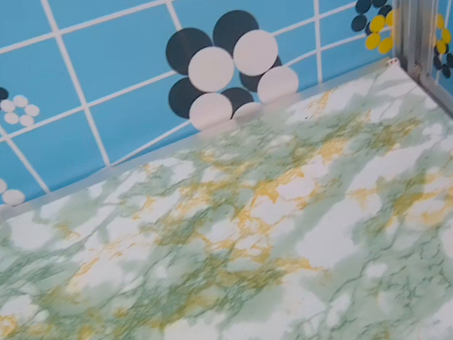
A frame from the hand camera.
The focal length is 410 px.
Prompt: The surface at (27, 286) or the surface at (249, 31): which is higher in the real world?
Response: surface at (249, 31)

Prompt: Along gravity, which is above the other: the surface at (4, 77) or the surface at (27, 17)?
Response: surface at (27, 17)

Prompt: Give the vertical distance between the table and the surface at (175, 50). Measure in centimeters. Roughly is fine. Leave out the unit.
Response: 8

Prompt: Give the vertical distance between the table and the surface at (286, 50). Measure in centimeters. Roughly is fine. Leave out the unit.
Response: 3

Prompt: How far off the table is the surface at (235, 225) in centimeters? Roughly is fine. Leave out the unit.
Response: 0

